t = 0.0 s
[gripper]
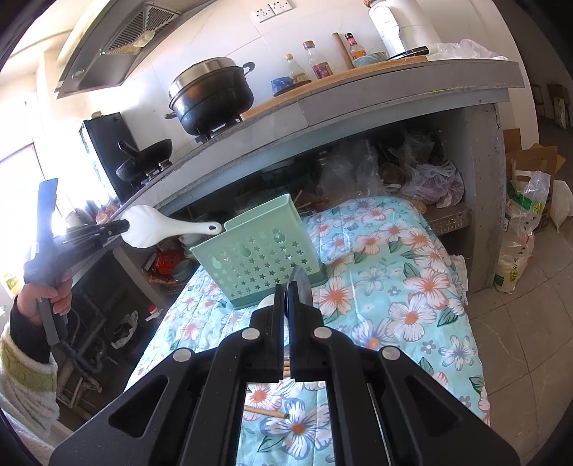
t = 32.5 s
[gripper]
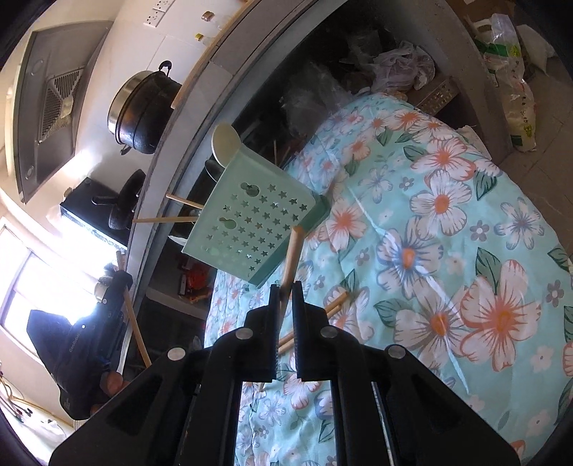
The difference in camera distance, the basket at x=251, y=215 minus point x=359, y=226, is 58 mm.
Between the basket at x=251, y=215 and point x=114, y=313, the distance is 206 mm.
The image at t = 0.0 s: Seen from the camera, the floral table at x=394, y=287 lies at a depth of 270 mm.
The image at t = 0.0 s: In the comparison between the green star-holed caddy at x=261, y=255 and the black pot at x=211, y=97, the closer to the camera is the green star-holed caddy.
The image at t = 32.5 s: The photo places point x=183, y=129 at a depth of 364 mm.
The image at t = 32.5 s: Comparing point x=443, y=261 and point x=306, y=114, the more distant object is point x=306, y=114.
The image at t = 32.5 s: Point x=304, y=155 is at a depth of 444 mm.
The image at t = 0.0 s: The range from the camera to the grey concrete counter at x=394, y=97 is 314 mm.
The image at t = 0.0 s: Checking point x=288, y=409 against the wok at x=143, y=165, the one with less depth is point x=288, y=409.
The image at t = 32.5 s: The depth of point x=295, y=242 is 111 mm.
